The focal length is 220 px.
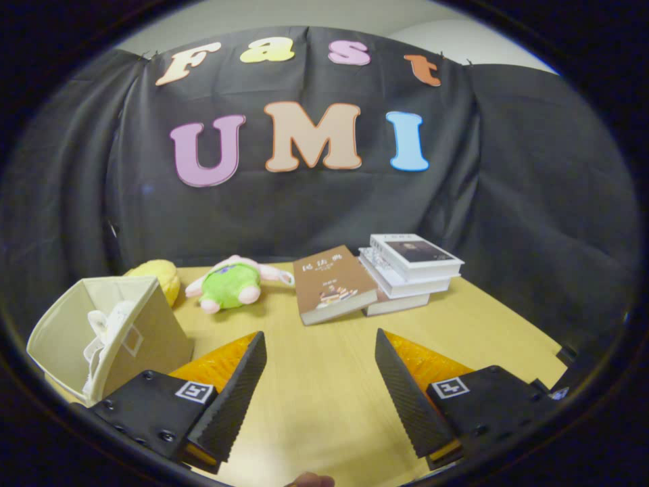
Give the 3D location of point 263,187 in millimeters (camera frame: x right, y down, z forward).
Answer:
(-230, -243, 791)

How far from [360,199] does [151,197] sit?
87.2cm

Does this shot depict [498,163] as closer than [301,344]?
No

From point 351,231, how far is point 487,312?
2.044 ft

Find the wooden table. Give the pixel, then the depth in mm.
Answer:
[318,379], 287 mm

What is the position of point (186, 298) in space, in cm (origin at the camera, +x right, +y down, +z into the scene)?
(-35.9, 16.0, 47.9)

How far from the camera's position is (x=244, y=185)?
771mm

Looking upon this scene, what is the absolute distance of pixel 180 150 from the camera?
2.157 feet

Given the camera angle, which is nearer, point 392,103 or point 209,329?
point 209,329

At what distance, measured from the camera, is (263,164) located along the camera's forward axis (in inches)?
29.97

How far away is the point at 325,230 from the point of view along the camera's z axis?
902mm

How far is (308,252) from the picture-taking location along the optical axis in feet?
3.014

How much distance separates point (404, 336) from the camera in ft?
1.254

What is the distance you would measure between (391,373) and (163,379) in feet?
0.385

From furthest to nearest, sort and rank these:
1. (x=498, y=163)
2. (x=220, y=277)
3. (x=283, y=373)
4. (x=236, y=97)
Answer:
(x=498, y=163)
(x=236, y=97)
(x=220, y=277)
(x=283, y=373)

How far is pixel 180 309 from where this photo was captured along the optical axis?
0.431m

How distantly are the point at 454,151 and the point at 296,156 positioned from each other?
2.361 ft

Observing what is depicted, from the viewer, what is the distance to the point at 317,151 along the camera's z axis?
0.782 metres

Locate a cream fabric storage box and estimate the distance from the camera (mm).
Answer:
[145,337], 182 mm

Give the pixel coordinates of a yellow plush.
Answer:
(159, 276)

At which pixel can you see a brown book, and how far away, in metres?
[332, 285], 0.486 metres
